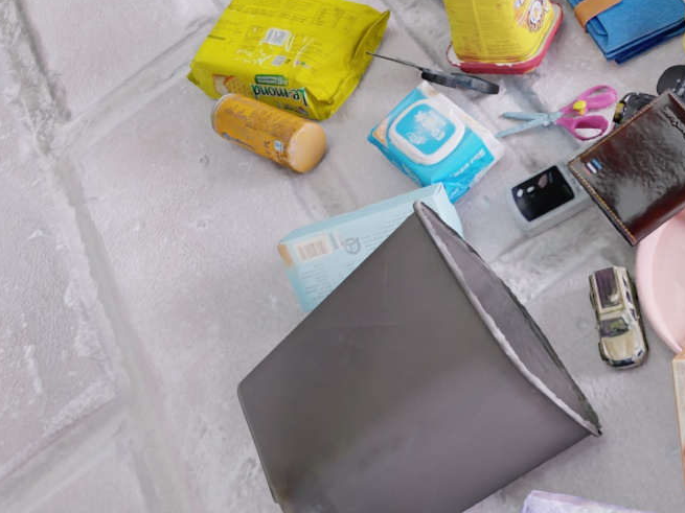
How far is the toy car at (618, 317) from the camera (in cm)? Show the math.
Opposite edges: (606, 267), (627, 368)
True size parallel to the image plane ~ 8.9 cm
Size in pixels = sqrt((627 - 606)**2 + (368 - 267)**2) = 103 px
Focal length ~ 960 px
Distance from the camera = focal length * true size / size in pixels = 960 * 8.9 / 103 = 83.0 cm
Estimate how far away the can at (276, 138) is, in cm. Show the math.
Opposite edges: (215, 105), (324, 156)
True size parallel to the image plane ~ 14.0 cm
Size in pixels = sqrt((324 - 215)**2 + (156 - 105)**2) = 120 px
Distance from the camera = focal length * true size / size in pixels = 960 * 14.0 / 120 = 112.0 cm
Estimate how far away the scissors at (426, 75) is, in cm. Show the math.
Opposite edges: (370, 55), (498, 84)
True size parallel to the image plane ~ 14.6 cm
Size in pixels = sqrt((498 - 370)**2 + (84 - 55)**2) = 131 px
Distance from the camera = focal length * true size / size in pixels = 960 * 14.6 / 131 = 107.0 cm
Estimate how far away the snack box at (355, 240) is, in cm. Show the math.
Opposite edges: (288, 277), (449, 198)
True size parallel to the image plane ~ 17.6 cm
Size in pixels = sqrt((449 - 288)**2 + (277 - 198)**2) = 179 px
Distance from the camera = focal length * true size / size in pixels = 960 * 17.6 / 179 = 94.4 cm
